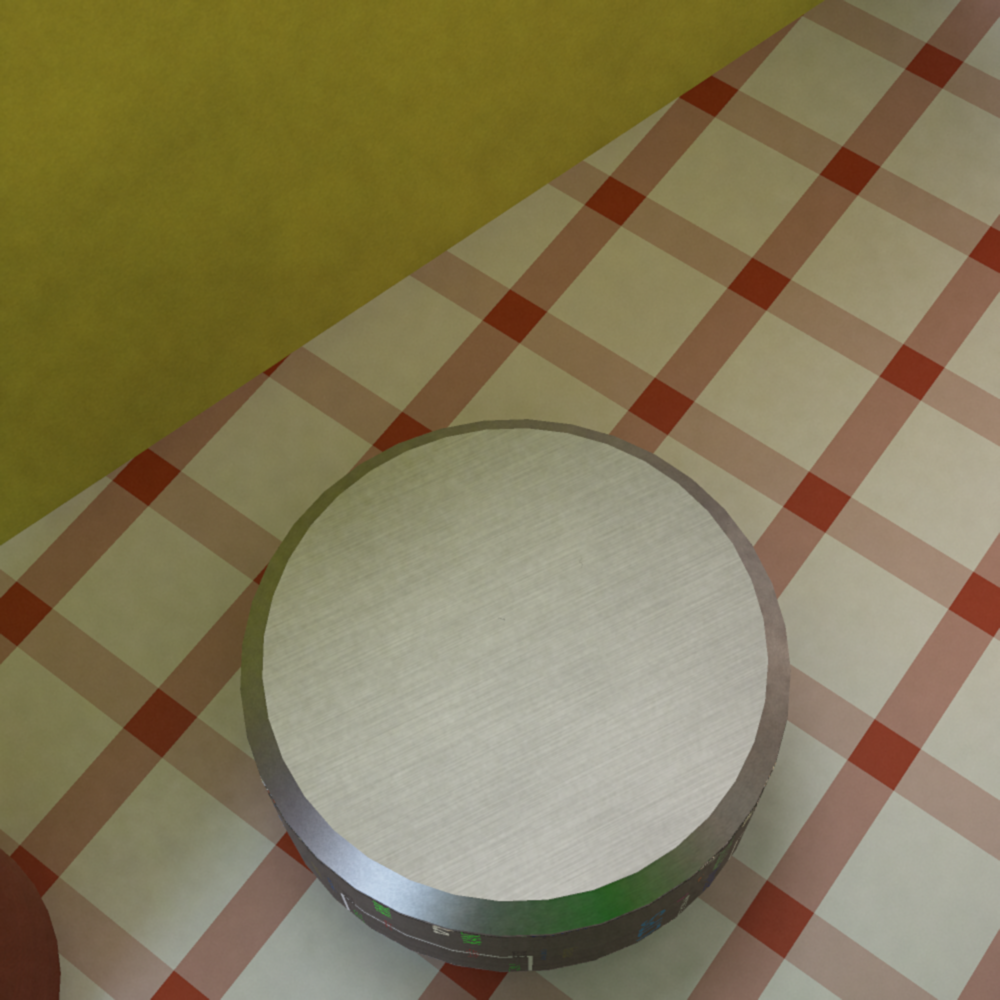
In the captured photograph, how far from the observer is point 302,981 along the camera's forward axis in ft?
0.850

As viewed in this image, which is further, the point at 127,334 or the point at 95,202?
the point at 127,334

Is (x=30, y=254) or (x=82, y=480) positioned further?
(x=82, y=480)

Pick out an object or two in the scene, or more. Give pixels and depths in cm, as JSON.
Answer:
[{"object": "can", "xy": [515, 692], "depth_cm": 24.4}]

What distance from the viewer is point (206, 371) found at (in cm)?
29.8

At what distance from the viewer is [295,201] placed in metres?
0.278

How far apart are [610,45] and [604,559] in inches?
4.34

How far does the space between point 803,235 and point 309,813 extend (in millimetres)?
158

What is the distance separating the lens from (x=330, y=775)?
0.238 meters

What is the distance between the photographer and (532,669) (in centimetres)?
24.5

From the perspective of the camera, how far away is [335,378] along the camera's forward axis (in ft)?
1.017

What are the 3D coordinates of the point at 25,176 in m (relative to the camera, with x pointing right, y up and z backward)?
(-0.068, 0.046, -0.231)

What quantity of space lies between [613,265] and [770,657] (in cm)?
10.4

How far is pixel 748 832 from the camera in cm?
26.9

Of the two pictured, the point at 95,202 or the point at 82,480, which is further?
the point at 82,480

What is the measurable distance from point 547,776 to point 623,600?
1.20 inches

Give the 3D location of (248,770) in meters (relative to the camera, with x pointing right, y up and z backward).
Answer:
(-0.043, -0.046, -0.275)

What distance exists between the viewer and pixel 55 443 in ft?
0.929
